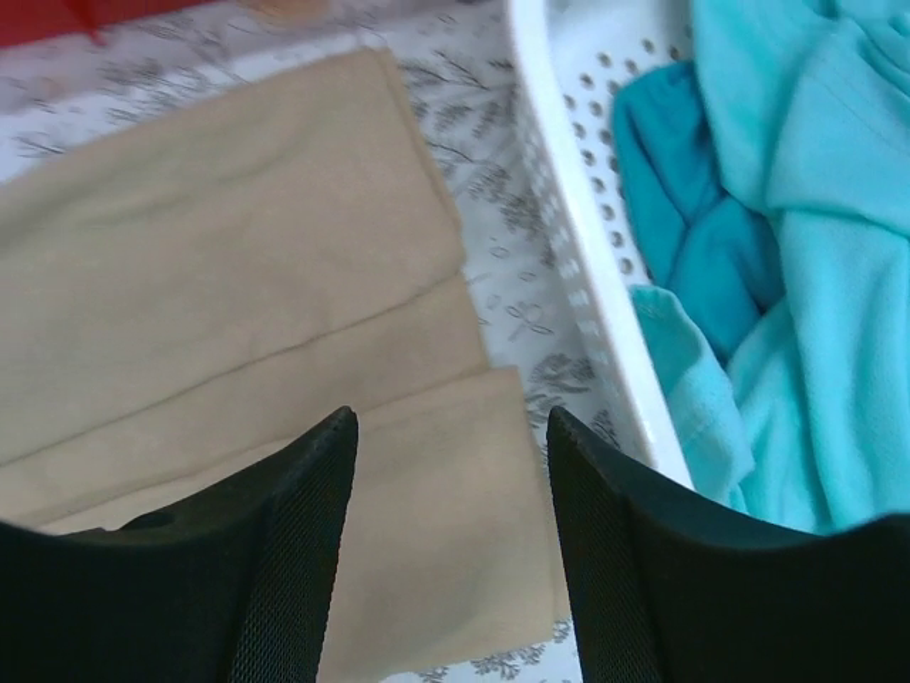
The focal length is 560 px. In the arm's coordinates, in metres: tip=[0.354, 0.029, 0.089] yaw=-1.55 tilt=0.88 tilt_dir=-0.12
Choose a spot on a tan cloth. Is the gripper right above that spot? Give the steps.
Tan cloth: at (248, 221)
Where the gripper would land: (422, 394)
Error right in the picture ≈ -0.067 m
Error up in the picture ≈ 0.067 m
Picture right, in the arm's axes = (cos(yaw), sin(yaw)) = (cos(-1.55), sin(-1.55)) = (0.021, -1.000)
Picture up, in the arm's axes = (-sin(yaw), cos(yaw)) = (1.000, 0.021)
Move = error right × picture right + error up × picture up = -0.067 × (0.021, -1.000) + 0.067 × (1.000, 0.021) = (0.066, 0.068) m
Goal = tip + move = (0.354, 0.029) + (0.066, 0.068) = (0.420, 0.097) m
Length of the move = √(0.066² + 0.068²) = 0.095 m
Lined up (within 0.02 m)? 0.095 ≥ 0.02, so no
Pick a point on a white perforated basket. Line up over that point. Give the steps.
White perforated basket: at (579, 49)
Where the gripper would land: (422, 394)
Error right in the picture ≈ 0.066 m
Error up in the picture ≈ 0.143 m
Picture right, in the arm's axes = (cos(yaw), sin(yaw)) = (cos(-1.55), sin(-1.55)) = (0.021, -1.000)
Picture up, in the arm's axes = (-sin(yaw), cos(yaw)) = (1.000, 0.021)
Move = error right × picture right + error up × picture up = 0.066 × (0.021, -1.000) + 0.143 × (1.000, 0.021) = (0.144, -0.063) m
Goal = tip + move = (0.354, 0.029) + (0.144, -0.063) = (0.498, -0.034) m
Length of the move = √(0.144² + (-0.063)²) = 0.157 m
Lined up to begin with (within 0.02 m)? 0.157 ≥ 0.02, so no
